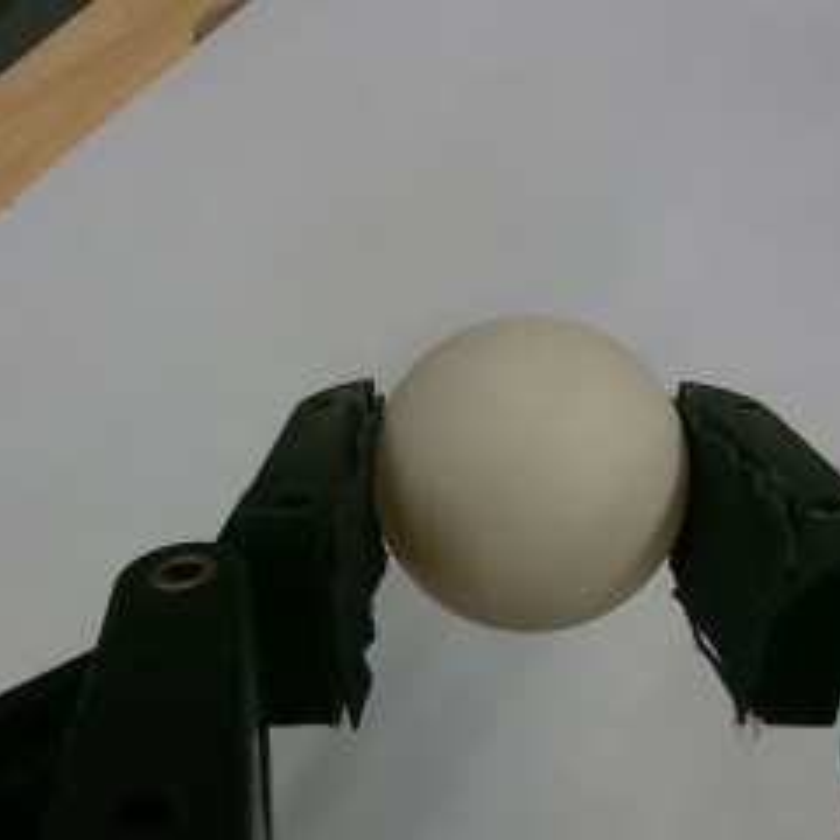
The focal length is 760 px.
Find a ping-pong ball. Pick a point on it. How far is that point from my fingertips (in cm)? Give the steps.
Where the fingertips would meet: at (519, 471), depth ~ 11.4 cm
Ping-pong ball: at (530, 456), depth ~ 7.5 cm
Forward = object depth - fingertip depth = 7.5 - 11.4 = -3.9 cm
Right of the fingertips ~ -0.2 cm
Down from the fingertips ~ -0.4 cm
Straight-line distance = sqrt(forward**2 + right**2 + down**2) = sqrt((-3.9)**2 + (-0.2)**2 + (-0.4)**2) = 3.9 cm
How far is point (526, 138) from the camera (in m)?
0.316
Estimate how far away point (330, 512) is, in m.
0.076
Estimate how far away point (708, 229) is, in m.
0.291
